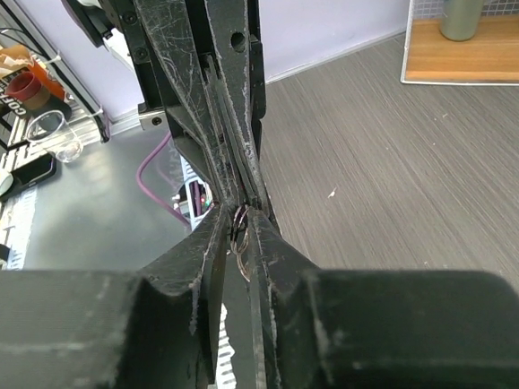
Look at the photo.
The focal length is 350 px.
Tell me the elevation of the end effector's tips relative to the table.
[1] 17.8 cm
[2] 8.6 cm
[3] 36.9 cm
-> 3
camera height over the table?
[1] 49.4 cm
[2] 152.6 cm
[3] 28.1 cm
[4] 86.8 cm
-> 1
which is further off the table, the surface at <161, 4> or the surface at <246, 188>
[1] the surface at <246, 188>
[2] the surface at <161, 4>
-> 2
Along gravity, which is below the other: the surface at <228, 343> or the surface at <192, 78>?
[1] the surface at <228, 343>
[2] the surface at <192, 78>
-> 1
